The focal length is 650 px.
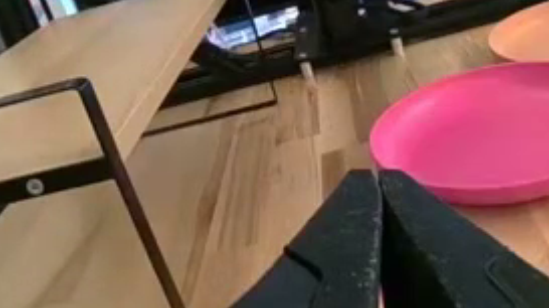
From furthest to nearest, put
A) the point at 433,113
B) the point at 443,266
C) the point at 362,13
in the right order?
the point at 362,13
the point at 433,113
the point at 443,266

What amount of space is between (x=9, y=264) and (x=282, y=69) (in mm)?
366

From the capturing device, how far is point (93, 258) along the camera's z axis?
51.6cm

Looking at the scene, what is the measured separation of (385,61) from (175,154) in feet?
0.823

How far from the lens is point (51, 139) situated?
0.311 m

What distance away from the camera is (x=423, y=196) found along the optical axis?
9.2cm

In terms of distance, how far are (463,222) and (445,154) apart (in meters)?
0.424

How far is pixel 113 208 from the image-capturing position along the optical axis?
58.1 centimetres

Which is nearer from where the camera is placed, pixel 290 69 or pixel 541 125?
pixel 541 125

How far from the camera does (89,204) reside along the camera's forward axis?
1.984 ft

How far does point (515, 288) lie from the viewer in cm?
6.6

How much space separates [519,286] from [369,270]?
15 mm

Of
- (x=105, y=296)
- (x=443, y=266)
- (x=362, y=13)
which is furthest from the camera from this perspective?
(x=362, y=13)

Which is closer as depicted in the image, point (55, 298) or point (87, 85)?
point (87, 85)

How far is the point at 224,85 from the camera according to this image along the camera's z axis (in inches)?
31.09

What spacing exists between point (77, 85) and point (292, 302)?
23.3 cm

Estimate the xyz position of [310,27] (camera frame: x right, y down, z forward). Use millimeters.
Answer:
(45, -155, 786)

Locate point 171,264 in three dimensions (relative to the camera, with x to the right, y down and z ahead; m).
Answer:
(-0.071, 0.076, 0.475)

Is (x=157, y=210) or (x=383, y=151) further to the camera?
(x=157, y=210)

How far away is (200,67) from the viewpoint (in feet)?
2.722

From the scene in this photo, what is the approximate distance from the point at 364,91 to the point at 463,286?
0.601 m

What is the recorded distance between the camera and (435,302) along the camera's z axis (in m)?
0.072

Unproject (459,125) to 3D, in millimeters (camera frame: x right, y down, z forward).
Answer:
(150, -23, 520)
